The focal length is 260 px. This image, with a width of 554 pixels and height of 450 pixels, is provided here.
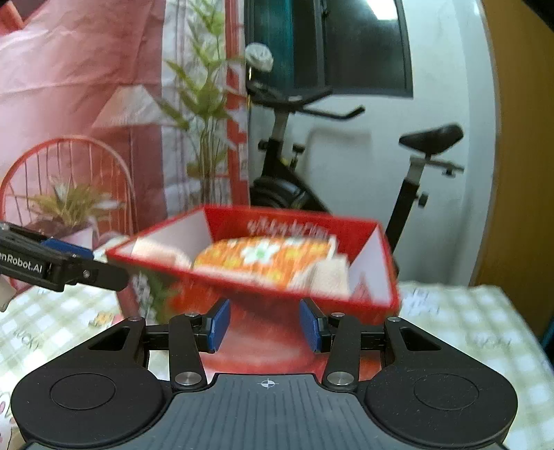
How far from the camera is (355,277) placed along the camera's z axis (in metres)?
0.329

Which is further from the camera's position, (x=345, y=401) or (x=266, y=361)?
(x=266, y=361)

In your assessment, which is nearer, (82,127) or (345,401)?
(345,401)

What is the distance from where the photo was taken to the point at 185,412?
45 mm

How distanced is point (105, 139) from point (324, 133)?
100.4 centimetres

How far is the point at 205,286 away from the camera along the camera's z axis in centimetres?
21.5

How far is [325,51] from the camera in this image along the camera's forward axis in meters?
1.138

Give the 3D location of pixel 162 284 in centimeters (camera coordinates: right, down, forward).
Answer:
(-10.0, 4.1, 23.5)

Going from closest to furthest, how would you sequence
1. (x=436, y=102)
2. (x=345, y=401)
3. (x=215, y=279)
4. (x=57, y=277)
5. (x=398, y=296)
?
1. (x=345, y=401)
2. (x=57, y=277)
3. (x=398, y=296)
4. (x=215, y=279)
5. (x=436, y=102)

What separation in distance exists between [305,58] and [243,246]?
4.709 feet

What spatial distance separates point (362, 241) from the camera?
0.377m

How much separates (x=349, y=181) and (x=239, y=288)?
1.125 m

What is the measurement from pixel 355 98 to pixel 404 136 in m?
0.439

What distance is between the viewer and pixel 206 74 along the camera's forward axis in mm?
748

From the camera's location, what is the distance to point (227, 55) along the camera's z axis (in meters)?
0.786

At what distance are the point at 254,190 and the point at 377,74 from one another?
0.904 metres

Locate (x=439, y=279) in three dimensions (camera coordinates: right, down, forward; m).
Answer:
(0.843, 0.182, 1.041)

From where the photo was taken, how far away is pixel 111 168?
59.5 centimetres

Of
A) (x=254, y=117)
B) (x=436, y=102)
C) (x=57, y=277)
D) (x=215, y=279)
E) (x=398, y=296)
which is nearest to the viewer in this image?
(x=57, y=277)

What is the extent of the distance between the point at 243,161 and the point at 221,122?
0.636ft

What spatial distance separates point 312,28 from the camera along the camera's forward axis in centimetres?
114.0

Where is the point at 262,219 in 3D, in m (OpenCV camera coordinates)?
(-0.004, -0.037, 0.422)
